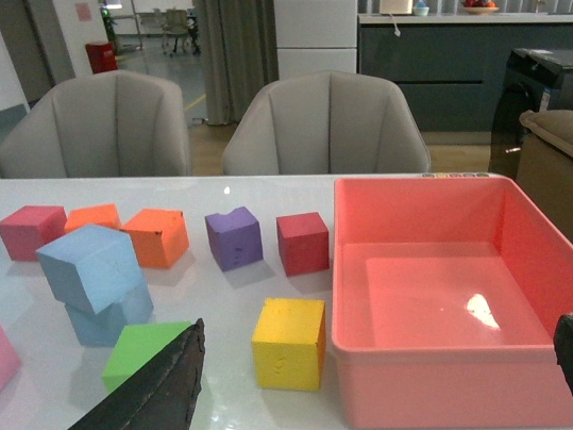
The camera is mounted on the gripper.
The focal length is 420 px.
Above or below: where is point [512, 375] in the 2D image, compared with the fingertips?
In the 2D image, point [512, 375] is below the fingertips.
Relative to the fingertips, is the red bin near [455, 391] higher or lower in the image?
In the image, the red bin near [455, 391] appears lower than the fingertips.
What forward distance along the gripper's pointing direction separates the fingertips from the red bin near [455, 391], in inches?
Looks like 5.9 inches.
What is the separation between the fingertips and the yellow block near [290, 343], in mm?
Around 285 millimetres, I'd say.
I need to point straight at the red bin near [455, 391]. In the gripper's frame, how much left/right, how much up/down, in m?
It's 0.092 metres to the right and 0.203 metres down.
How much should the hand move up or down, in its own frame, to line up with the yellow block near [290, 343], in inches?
Shift 7.8 inches down.
